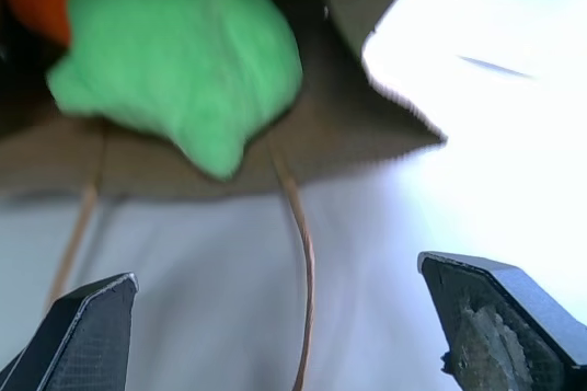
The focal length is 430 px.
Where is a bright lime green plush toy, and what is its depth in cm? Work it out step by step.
Pixel: (191, 65)
Opposite edges: (68, 9), (289, 104)
Apparent size = √((289 − 68)² + (104 − 9)²) = 241 px
Physical size ≈ 8.1 cm
Distance = focal length × physical size / apparent size = 430 × 8.1 / 241 = 14.5 cm
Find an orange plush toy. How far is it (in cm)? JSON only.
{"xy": [39, 7], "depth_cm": 13.6}
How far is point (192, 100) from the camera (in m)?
0.145
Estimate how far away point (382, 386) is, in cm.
11.8
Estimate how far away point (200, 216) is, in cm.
15.5
